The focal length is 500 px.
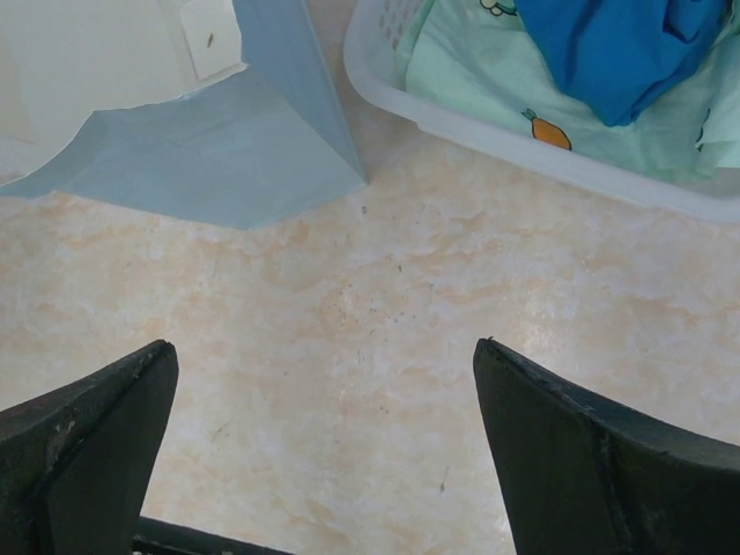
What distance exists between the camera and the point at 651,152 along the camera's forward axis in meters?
0.348

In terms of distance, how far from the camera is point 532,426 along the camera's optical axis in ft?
0.356

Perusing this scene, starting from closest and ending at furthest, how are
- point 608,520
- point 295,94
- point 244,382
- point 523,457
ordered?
1. point 608,520
2. point 523,457
3. point 295,94
4. point 244,382

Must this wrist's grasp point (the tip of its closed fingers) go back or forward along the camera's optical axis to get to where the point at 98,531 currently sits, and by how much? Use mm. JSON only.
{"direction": "back", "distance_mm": 53}

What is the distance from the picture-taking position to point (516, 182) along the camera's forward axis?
398 millimetres

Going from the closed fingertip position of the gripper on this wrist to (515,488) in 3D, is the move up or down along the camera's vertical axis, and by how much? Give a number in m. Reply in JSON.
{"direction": "down", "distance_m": 0.028}

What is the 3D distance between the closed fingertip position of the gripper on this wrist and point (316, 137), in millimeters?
130

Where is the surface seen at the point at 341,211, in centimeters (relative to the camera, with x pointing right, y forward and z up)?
(-2.4, 41.6, 5.5)

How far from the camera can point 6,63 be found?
21.1 cm

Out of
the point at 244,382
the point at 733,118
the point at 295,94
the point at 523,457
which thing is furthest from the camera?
the point at 244,382

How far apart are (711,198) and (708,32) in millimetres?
108

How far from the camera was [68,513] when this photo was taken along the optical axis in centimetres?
8.4

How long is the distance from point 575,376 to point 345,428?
0.616 feet

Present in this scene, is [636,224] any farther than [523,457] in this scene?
Yes

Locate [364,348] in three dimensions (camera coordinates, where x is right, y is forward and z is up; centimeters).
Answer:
(-0.5, 41.5, -5.9)

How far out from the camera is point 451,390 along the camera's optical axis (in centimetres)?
40.7

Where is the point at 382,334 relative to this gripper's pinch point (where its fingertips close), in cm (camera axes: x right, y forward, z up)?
(2.3, 26.5, -2.6)

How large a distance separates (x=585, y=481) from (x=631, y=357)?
34.3 cm

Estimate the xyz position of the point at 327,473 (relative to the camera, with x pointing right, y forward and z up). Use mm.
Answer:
(-37, 422, -167)

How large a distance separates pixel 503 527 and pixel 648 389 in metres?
0.156

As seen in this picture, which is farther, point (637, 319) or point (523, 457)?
point (637, 319)

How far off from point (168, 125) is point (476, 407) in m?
0.321

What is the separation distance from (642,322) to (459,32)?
253 mm

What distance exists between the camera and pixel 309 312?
0.421m

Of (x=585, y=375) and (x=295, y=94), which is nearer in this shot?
(x=295, y=94)

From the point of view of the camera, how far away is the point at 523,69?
36.6cm

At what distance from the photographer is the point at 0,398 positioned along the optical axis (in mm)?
463
